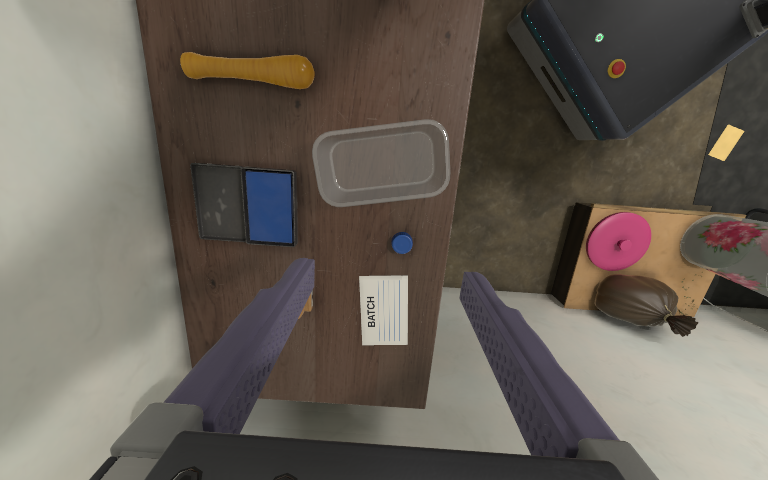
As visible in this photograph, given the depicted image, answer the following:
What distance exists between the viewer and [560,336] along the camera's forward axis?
103.7 cm

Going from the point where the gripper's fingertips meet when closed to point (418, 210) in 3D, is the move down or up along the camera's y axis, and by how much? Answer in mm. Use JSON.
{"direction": "up", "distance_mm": 64}

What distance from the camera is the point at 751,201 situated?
120.5 centimetres

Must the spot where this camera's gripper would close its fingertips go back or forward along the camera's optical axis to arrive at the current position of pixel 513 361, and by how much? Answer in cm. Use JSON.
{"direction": "back", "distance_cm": 6.7}

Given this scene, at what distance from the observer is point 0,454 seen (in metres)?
0.263

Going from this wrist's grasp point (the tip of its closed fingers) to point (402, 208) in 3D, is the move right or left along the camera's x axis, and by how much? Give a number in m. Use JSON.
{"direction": "right", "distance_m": 0.025}

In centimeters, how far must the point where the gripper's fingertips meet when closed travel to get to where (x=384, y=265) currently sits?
30.0

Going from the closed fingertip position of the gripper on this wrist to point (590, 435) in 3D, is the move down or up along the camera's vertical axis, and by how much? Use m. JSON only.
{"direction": "down", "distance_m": 0.025}

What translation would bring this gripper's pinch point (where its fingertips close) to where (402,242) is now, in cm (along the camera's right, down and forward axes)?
(2.5, -1.8, 27.4)

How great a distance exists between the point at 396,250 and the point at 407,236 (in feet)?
0.087

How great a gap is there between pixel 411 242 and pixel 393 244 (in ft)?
0.087

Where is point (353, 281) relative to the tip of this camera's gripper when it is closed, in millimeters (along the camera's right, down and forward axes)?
(-50, 44, 308)

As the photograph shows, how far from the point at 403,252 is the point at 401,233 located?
2.8cm

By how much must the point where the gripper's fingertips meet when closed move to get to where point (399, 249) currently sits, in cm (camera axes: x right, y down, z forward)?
(2.0, -0.8, 27.7)

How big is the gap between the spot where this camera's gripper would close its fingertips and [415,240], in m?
0.290

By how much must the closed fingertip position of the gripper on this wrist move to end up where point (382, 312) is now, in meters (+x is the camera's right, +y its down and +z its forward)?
(-0.005, 0.096, 0.322)

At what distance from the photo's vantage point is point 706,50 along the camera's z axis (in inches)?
32.43

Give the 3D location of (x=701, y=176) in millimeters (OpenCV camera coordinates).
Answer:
(1238, -248, 1177)

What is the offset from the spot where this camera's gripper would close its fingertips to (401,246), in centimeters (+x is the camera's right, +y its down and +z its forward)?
(2.3, -1.2, 27.6)

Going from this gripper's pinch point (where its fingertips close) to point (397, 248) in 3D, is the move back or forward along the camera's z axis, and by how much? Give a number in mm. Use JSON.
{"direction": "forward", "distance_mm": 277}
